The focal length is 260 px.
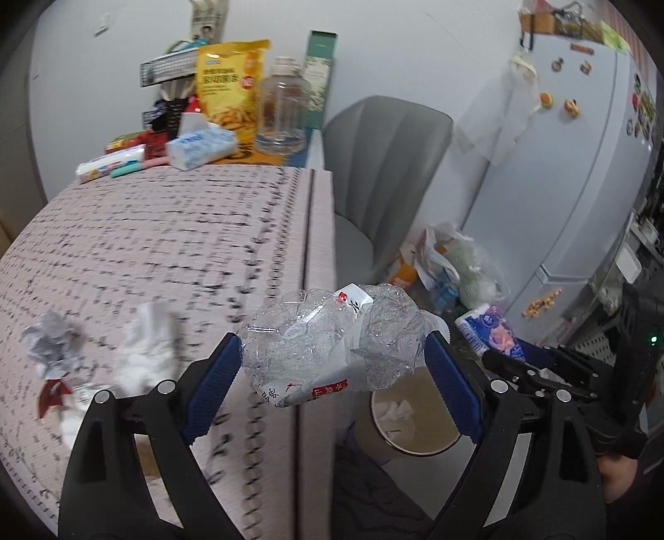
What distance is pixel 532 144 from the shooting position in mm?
623

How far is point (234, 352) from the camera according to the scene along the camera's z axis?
10.3 cm

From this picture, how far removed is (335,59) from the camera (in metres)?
0.668

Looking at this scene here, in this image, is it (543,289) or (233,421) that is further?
(543,289)

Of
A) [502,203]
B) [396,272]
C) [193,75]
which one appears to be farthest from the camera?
[396,272]

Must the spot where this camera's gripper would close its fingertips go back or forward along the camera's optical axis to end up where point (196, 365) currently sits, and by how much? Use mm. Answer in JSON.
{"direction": "back", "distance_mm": 48}

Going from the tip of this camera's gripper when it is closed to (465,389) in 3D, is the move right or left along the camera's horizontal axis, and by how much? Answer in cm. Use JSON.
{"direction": "right", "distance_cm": 4.6}

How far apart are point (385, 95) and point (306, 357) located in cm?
94.5

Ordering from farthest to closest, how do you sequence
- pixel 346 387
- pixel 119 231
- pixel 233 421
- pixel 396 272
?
1. pixel 396 272
2. pixel 119 231
3. pixel 233 421
4. pixel 346 387

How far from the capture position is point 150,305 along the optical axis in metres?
0.144

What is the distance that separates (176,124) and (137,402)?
34.40 inches

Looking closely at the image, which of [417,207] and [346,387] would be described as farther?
[417,207]

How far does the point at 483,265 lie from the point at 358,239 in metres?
0.484

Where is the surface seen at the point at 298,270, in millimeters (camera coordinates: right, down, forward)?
(-35, 4, 268)

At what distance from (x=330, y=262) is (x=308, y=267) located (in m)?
0.029

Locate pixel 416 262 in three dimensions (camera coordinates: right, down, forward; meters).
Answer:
(0.368, -0.016, 1.061)

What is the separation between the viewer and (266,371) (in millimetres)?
107

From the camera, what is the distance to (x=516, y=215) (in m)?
0.761

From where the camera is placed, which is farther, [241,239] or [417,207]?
[417,207]

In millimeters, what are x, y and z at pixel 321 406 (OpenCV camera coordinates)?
(-7, 104, 170)

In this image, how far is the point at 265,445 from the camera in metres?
0.138

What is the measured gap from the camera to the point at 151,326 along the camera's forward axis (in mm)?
140

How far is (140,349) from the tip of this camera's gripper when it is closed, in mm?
136

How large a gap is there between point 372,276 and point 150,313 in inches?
24.56

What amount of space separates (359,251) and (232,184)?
1.564 feet

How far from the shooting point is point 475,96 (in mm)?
723

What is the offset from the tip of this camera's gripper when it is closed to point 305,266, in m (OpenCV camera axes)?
(-0.028, -0.035, 0.145)
